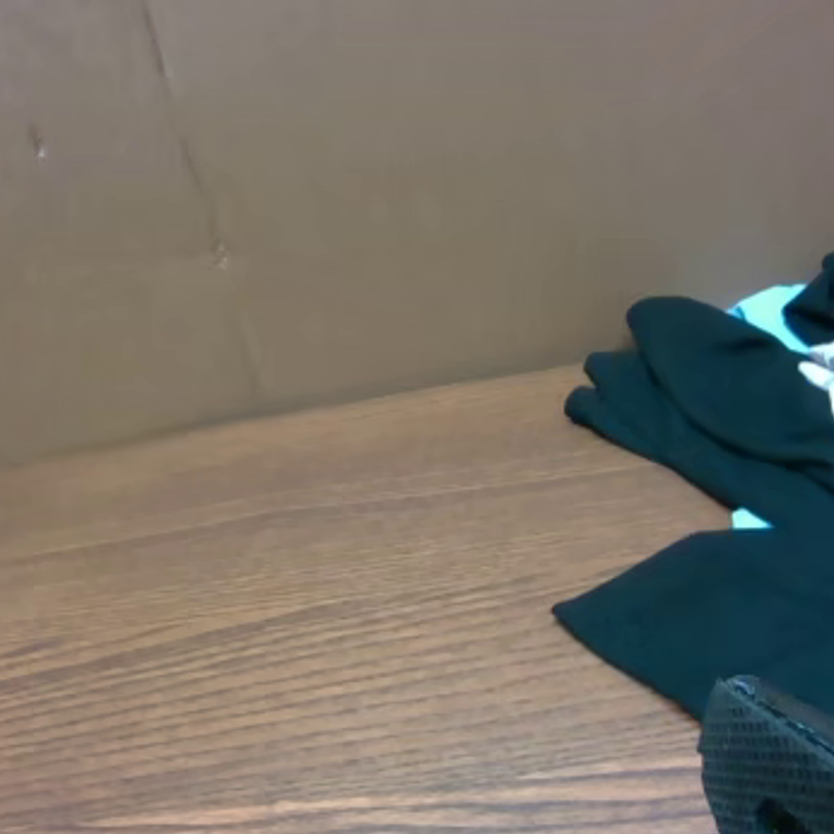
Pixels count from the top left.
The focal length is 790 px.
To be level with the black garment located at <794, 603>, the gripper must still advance 19 cm.
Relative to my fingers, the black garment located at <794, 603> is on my right.
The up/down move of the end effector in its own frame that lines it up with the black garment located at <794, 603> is 13 cm down.
